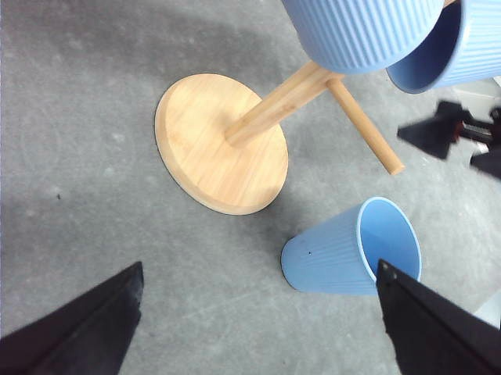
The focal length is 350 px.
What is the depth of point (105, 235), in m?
0.271
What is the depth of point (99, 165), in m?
0.286
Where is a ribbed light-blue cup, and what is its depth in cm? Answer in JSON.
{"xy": [333, 258], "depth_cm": 28.8}
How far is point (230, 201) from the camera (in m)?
0.335
